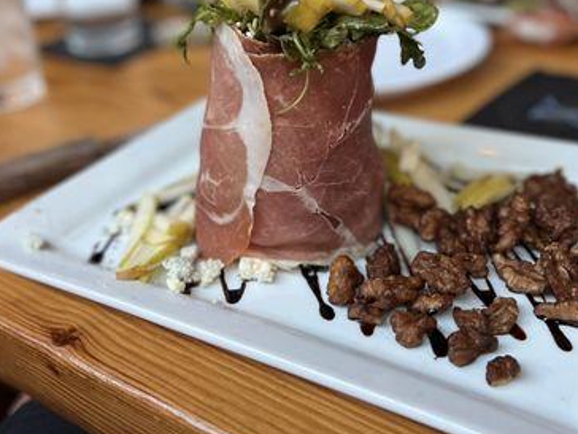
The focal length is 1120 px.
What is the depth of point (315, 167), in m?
0.524
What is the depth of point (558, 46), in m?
0.769
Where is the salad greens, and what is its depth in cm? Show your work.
Location: (323, 32)
Endpoints: (196, 13), (431, 26)
Apparent span = √((431 − 196)² + (26 − 13)²) = 235 px
Real span ≈ 10.4 cm
Depth = focal length × real span ÷ apparent span = 1120 × 10.4 ÷ 235 = 49.6 cm
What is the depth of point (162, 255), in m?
0.532
